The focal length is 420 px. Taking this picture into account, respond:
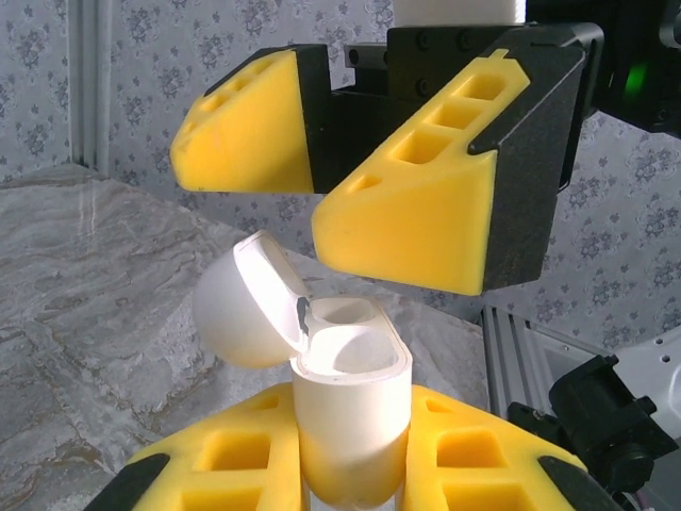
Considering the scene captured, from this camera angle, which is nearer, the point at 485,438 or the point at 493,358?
the point at 485,438

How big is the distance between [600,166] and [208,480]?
661mm

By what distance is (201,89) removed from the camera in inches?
25.82

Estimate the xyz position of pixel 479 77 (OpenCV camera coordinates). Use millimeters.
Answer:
(32, -41, 95)

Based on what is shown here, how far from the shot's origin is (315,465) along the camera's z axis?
2.72 inches

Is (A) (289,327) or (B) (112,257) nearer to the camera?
(A) (289,327)

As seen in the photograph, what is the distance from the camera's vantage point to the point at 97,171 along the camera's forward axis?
0.674 m

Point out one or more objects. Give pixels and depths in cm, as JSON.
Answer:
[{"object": "open white case", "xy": [351, 415], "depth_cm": 6.5}]

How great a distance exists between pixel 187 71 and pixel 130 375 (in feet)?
1.565

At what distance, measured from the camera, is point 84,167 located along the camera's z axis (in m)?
0.674

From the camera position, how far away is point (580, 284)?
0.656 m

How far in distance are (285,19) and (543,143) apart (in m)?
0.608

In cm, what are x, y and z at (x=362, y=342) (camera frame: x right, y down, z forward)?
(0.4, 1.6, 7.8)

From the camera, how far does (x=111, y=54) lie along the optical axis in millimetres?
654

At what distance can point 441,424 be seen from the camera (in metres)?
0.074

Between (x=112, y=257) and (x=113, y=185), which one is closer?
(x=112, y=257)

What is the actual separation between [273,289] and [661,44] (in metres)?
0.171

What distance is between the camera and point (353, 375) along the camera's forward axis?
0.217 feet
